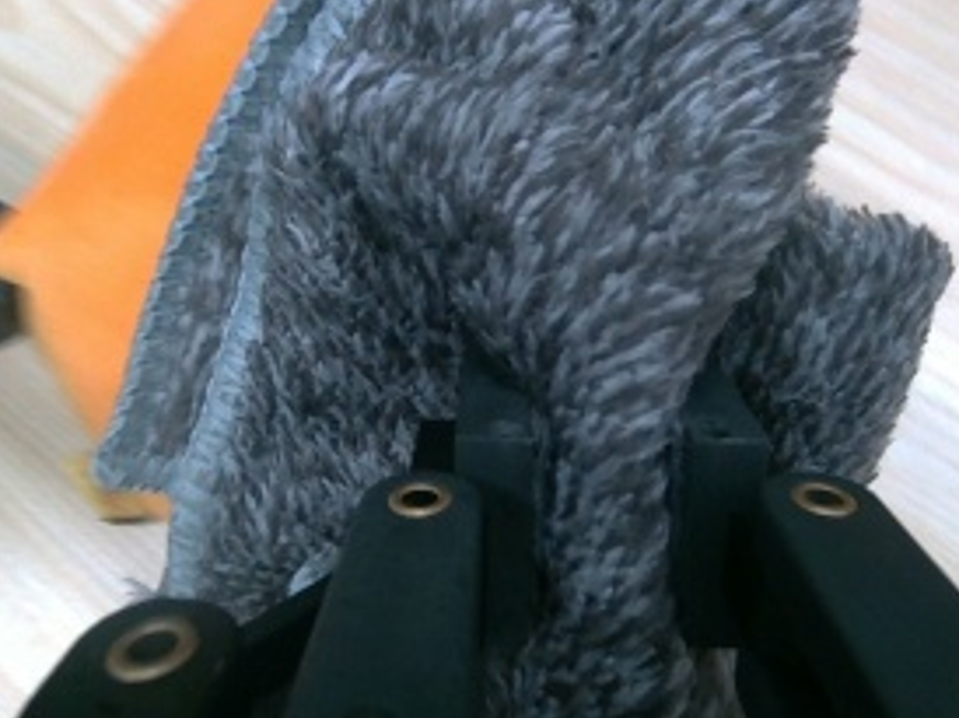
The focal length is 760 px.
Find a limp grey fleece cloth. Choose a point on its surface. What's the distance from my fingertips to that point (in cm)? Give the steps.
Where the fingertips would meet: pixel (573, 373), depth ≈ 11.2 cm
Limp grey fleece cloth: pixel (516, 134), depth ≈ 8.1 cm
Ahead = object depth − fingertip depth = 8.1 − 11.2 = -3.1 cm
Right of the fingertips ≈ -0.9 cm
Down from the fingertips ≈ -2.7 cm
Straight-line distance = √(ahead² + right² + down²) = √((-3.1)² + (-0.9)² + (-2.7)²) = 4.2 cm
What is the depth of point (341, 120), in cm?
8.5
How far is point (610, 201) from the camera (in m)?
0.079
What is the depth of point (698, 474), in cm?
7.6
